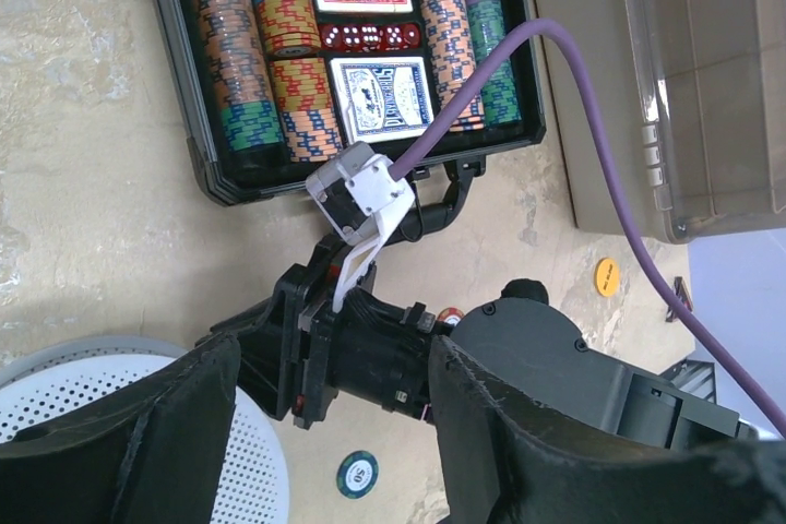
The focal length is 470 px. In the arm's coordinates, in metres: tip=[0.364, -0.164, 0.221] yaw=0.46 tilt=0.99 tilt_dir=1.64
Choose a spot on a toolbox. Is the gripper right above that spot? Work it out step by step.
Toolbox: pixel (248, 174)
Going straight down, the gripper lands at: (196, 309)
Error right in the image ~ 0.022 m
Error up in the image ~ 0.090 m
Image right, in the arm's axes = (cos(yaw), sin(yaw)) = (cos(0.46), sin(0.46)) = (0.896, 0.444)
Image up, in the arm's axes = (-sin(yaw), cos(yaw)) = (-0.444, 0.896)
Move = error right * image right + error up * image up = 0.022 * (0.896, 0.444) + 0.090 * (-0.444, 0.896) = (-0.020, 0.090) m
Target = tip + move = (0.364, -0.164) + (-0.020, 0.090) = (0.344, -0.074) m
Length of the move = sqrt((-0.020)**2 + 0.090**2) = 0.092 m
Lined up (within 0.02 m)? 0.092 >= 0.02, so no
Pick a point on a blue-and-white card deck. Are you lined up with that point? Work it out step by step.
Blue-and-white card deck: pixel (382, 87)
Going straight down, the gripper lands at: (196, 309)
Error right in the image ~ 0.132 m
Error up in the image ~ 0.174 m
Image right, in the arm's axes = (cos(yaw), sin(yaw)) = (cos(0.46), sin(0.46)) = (0.896, 0.444)
Image up, in the arm's axes = (-sin(yaw), cos(yaw)) = (-0.444, 0.896)
Move = error right * image right + error up * image up = 0.132 * (0.896, 0.444) + 0.174 * (-0.444, 0.896) = (0.041, 0.215) m
Target = tip + move = (0.364, -0.164) + (0.041, 0.215) = (0.405, 0.051) m
Length of the move = sqrt(0.041**2 + 0.215**2) = 0.219 m
Lined up (within 0.02 m)? 0.219 >= 0.02, so no
